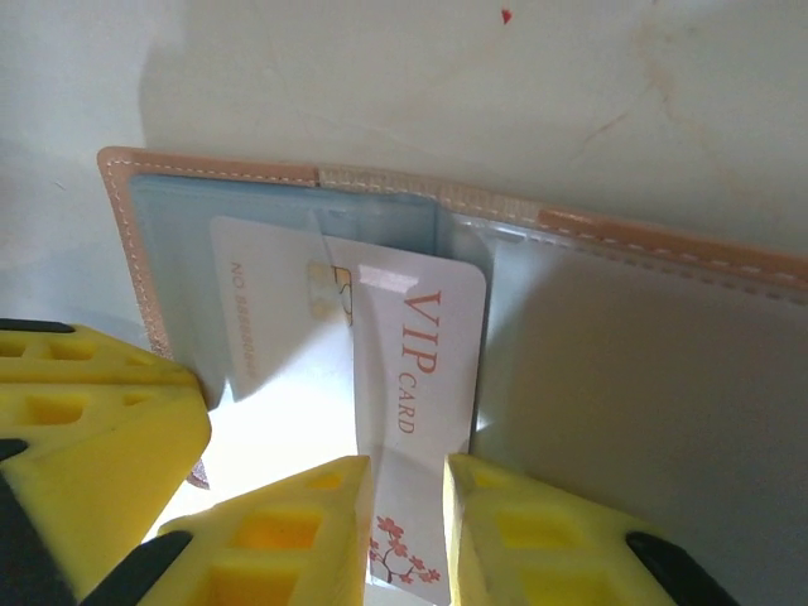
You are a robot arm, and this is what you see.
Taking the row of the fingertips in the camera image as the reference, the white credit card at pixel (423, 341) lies above it.
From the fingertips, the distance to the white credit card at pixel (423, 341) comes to 2.9 cm.
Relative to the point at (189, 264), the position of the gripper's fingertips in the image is lower.
